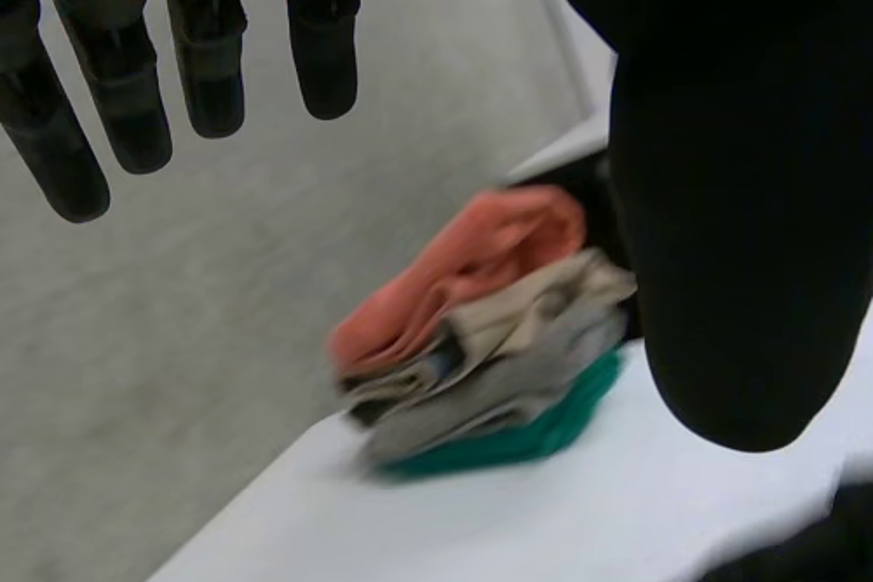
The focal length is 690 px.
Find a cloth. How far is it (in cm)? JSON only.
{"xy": [525, 384], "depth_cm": 53.4}
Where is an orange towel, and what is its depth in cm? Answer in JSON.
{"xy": [509, 232], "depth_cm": 55.0}
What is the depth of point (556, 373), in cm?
52.5
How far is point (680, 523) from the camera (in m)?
0.421
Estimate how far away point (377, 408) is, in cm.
62.7
